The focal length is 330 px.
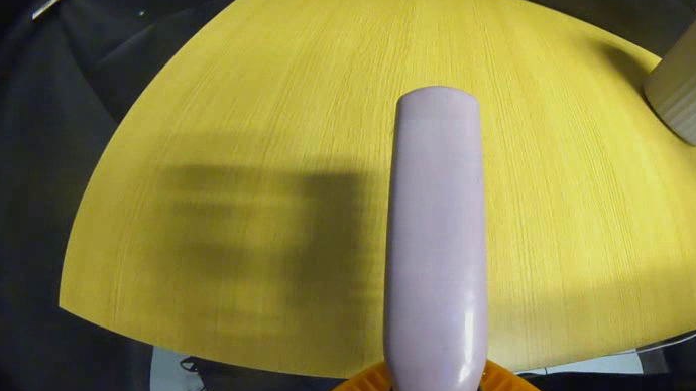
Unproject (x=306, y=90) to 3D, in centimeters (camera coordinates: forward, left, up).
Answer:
(32.7, 4.9, 12.6)

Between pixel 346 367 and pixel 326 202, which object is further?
pixel 326 202

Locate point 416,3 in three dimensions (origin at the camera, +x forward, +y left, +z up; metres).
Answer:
(0.438, -0.086, 0.362)

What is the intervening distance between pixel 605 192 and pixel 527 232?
0.420 feet

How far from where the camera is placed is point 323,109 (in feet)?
1.02

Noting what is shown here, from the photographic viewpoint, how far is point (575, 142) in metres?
0.30

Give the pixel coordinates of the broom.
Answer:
(435, 249)

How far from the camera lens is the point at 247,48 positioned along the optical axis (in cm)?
36.4

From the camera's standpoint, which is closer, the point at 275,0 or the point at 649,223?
the point at 649,223

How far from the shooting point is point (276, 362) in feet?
0.61

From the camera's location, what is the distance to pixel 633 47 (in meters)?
0.45

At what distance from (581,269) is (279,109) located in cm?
33.6

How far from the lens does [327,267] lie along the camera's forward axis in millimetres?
230

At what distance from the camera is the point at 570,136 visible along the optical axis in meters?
0.30

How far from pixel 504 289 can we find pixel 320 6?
0.49m

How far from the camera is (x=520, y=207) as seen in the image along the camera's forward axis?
26.0 centimetres

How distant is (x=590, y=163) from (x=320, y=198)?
0.966 feet

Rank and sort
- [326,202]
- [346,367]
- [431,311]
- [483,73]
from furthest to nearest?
[483,73], [326,202], [346,367], [431,311]
